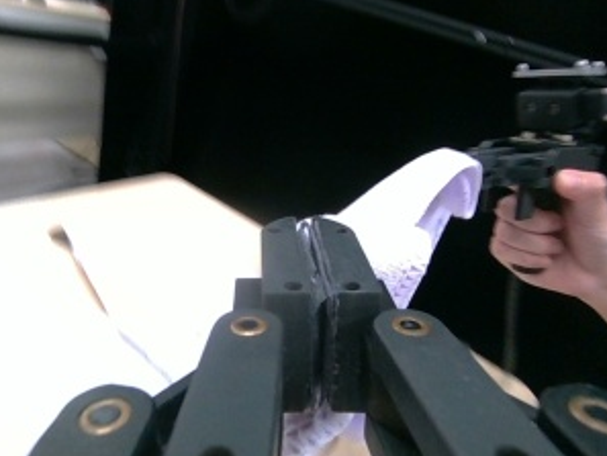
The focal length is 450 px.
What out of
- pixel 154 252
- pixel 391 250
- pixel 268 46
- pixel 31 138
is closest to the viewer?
pixel 391 250

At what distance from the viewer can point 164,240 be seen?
0.555 meters

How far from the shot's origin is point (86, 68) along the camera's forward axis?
68.15 inches

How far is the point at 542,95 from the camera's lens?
1.214 feet

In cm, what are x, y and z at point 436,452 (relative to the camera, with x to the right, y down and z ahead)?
(1.6, 2.7, 5.4)

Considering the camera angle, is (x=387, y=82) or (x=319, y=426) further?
(x=387, y=82)

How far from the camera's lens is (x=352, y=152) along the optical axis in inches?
49.87

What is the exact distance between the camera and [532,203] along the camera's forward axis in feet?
1.279

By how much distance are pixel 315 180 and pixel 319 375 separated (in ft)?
4.173

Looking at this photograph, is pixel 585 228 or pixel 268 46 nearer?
pixel 585 228

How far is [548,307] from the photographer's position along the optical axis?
1.146 meters

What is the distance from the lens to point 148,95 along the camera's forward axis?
1494mm

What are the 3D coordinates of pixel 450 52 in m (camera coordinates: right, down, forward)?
(0.350, -0.422, 1.096)

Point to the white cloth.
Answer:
(399, 228)

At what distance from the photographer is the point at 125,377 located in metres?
0.357

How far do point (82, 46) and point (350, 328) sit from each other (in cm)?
144.8

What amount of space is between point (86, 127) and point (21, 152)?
1.323 ft

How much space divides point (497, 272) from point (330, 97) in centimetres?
64.3
